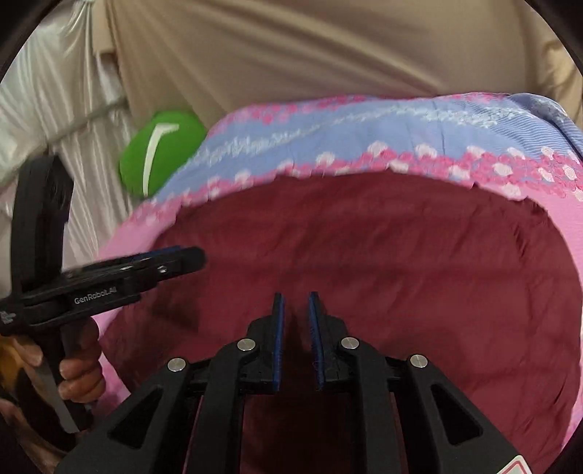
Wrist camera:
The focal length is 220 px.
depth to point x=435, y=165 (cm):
28.9
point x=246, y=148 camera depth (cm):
58.8
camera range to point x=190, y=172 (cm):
61.9
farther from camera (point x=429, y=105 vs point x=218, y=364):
point x=429, y=105
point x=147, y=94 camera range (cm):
60.8
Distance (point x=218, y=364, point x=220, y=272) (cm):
15.7
